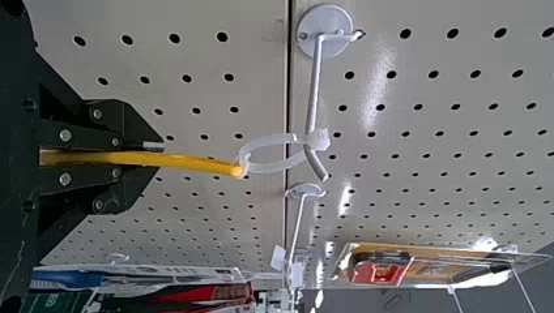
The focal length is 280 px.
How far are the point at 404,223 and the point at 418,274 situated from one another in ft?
0.414

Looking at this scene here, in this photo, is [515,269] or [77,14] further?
[515,269]

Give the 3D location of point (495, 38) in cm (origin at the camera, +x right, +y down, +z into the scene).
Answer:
(13.4, -7.2, 17.1)

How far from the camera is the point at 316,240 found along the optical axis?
39.9 centimetres

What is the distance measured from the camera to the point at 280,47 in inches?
6.92

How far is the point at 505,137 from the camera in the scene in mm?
238

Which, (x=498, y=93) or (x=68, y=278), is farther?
(x=68, y=278)

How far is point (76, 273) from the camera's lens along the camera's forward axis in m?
0.237

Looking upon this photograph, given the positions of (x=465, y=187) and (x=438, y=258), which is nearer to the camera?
(x=465, y=187)

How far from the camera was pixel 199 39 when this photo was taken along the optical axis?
0.560 feet

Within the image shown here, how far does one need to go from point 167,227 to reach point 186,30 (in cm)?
27.3

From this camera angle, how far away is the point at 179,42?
0.563 feet

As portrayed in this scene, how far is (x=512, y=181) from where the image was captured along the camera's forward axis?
0.289 m

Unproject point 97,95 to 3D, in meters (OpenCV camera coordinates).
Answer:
(-0.130, -0.043, 0.202)

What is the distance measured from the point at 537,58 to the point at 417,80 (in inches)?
2.90

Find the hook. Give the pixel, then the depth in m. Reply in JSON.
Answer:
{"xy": [314, 91], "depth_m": 0.134}

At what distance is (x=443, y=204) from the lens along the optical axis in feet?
1.062

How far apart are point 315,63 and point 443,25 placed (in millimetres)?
85
